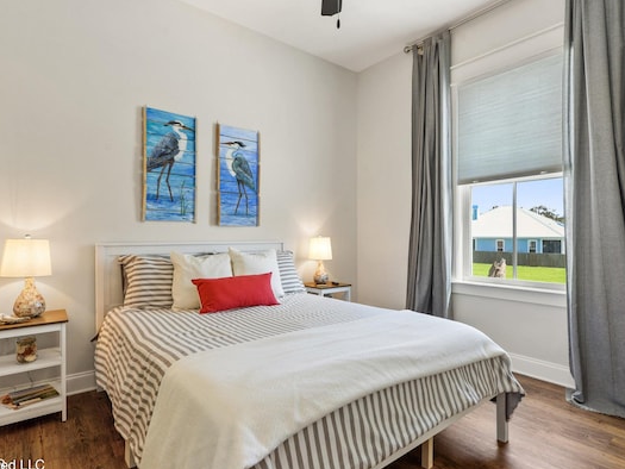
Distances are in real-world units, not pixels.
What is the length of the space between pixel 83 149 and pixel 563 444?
3540mm

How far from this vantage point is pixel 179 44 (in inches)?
120

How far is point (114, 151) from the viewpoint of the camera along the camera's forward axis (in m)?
2.76

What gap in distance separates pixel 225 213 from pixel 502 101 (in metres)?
2.58

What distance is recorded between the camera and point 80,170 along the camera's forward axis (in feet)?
8.63

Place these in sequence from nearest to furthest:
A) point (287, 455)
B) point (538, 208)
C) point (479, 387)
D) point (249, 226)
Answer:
1. point (287, 455)
2. point (479, 387)
3. point (538, 208)
4. point (249, 226)

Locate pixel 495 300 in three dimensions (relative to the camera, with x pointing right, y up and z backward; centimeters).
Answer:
(157, -56, -304)

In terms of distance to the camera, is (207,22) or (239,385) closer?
(239,385)

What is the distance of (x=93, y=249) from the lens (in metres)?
2.67

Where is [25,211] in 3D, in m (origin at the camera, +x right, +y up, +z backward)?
(-1.90, 0.15, -2.44)

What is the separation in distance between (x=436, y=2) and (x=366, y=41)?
0.79m

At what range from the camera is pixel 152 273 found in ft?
8.48

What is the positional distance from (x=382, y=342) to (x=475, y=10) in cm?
302

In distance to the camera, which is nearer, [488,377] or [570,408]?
[488,377]

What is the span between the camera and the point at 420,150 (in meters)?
3.48

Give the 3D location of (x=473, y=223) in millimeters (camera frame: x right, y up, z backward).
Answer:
(1496, 105, -3303)

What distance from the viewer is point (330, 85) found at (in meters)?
4.07

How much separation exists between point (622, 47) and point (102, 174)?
3642 mm

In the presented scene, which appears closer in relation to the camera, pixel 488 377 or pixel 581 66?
pixel 488 377

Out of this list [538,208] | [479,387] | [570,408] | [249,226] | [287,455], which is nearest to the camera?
[287,455]

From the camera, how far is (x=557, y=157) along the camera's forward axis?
2.66 meters

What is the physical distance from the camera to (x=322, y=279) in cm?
367

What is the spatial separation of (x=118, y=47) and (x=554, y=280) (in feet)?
12.4
